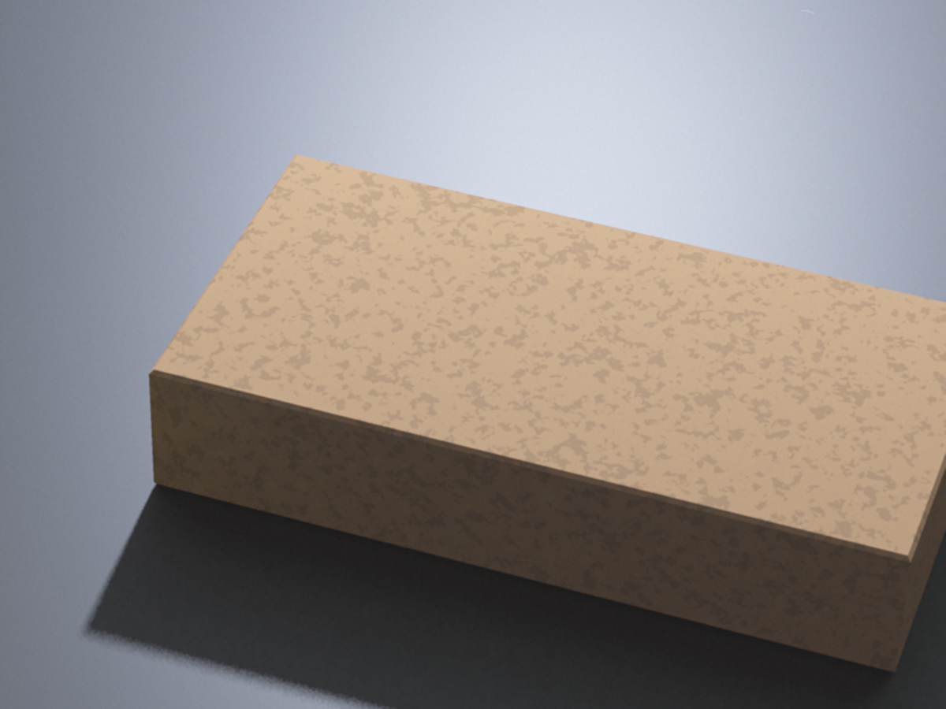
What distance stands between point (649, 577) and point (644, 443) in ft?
0.082

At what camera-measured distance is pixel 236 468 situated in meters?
0.644

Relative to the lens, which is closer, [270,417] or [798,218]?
[270,417]

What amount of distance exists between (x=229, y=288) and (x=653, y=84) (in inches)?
5.80

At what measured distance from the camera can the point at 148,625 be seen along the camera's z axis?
624 mm

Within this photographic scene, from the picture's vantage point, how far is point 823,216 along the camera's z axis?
0.727m

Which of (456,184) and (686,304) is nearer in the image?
(686,304)

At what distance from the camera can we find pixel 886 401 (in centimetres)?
63.4

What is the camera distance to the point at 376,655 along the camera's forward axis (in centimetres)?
62.0

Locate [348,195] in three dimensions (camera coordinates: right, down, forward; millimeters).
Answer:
(-25, -32, 680)

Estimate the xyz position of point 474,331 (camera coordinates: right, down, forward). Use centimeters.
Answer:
(0.0, -0.4, 64.8)

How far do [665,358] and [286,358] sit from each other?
0.236 ft

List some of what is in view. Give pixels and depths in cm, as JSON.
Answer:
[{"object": "box", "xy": [570, 407], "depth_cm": 63.1}]

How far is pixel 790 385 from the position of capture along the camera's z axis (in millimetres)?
637

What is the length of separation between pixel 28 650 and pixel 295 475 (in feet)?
0.199

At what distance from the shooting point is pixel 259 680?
0.614 m

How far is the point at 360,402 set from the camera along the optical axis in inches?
24.82
